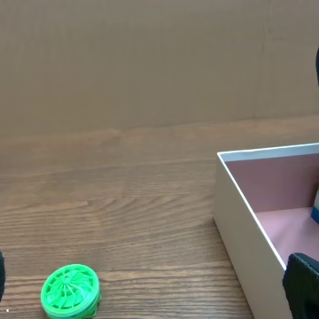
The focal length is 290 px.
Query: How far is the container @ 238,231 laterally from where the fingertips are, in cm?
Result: 8 cm right
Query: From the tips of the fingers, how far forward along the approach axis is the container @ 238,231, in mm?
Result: Approx. 133 mm
